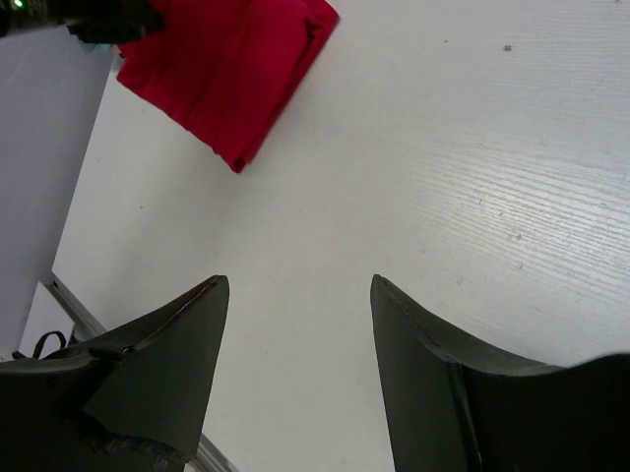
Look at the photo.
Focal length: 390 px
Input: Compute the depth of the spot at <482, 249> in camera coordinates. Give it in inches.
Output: Looks like 12.1 in.
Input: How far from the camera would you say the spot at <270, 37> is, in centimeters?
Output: 43.6 cm, roughly.
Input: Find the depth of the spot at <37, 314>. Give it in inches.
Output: About 30.3 in from the camera.
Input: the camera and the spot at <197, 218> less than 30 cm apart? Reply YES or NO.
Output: NO
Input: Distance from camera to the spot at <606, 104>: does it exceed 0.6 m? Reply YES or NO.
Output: NO
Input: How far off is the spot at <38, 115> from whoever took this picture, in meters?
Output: Its depth is about 0.700 m.
